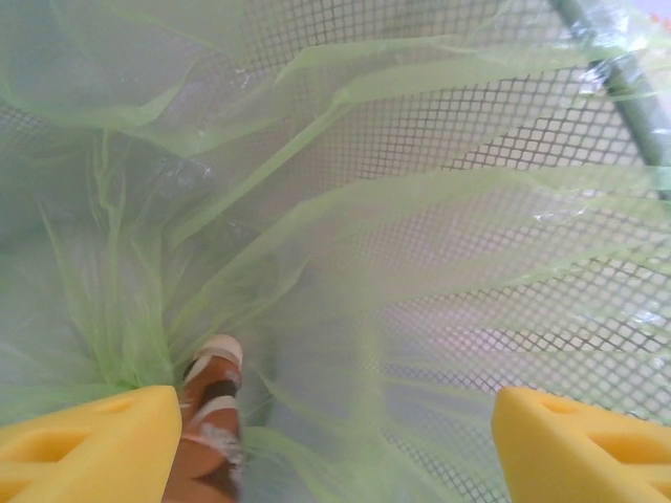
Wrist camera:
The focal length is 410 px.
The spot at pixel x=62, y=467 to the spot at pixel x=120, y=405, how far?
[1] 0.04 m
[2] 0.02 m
[2]
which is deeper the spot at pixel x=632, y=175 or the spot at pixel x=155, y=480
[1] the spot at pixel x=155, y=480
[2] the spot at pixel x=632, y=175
[2]
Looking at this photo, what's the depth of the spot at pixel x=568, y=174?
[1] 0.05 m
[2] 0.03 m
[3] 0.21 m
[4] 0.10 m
[3]
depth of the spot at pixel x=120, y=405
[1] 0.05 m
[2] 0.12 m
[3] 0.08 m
[3]
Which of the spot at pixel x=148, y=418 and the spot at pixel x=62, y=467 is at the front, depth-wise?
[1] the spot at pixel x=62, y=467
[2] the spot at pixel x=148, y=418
[1]
